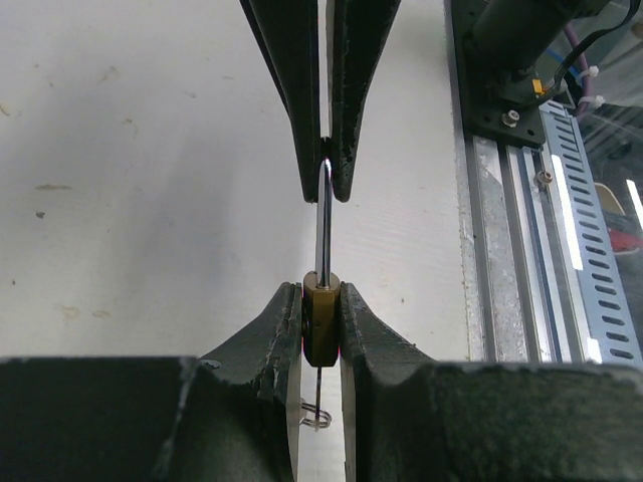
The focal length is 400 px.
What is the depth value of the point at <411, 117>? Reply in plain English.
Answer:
Its depth is about 0.292 m.
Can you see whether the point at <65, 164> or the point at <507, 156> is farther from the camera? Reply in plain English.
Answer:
The point at <507, 156> is the more distant one.
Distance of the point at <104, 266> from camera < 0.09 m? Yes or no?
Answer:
No
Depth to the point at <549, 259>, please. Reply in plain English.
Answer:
Approximately 0.268 m.
